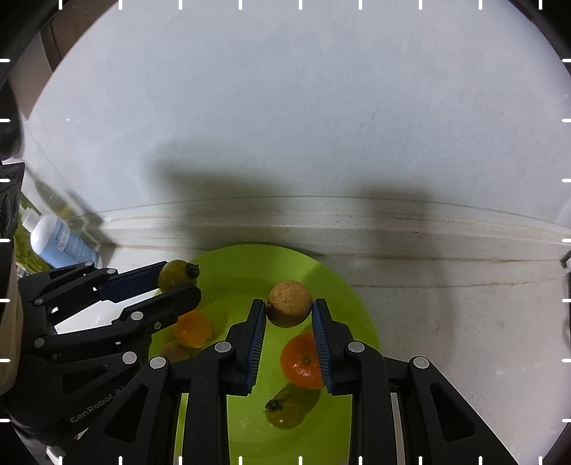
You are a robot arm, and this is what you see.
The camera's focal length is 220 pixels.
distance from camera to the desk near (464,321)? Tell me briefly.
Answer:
I'd say 0.147 m.
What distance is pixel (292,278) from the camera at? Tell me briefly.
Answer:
0.181 m or so.
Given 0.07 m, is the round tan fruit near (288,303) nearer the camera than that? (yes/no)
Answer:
No
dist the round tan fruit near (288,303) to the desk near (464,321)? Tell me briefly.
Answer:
Around 0.173 m, point to point.
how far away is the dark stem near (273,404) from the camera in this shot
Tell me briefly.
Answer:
Somewhere near 0.120 m.
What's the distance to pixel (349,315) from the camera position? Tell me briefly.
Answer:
0.156 m, roughly.
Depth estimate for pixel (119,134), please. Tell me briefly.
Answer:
Depth: 0.118 m.
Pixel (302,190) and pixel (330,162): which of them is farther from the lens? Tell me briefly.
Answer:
That's pixel (302,190).
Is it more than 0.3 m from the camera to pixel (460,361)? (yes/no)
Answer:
No
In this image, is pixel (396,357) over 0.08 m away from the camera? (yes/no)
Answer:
Yes
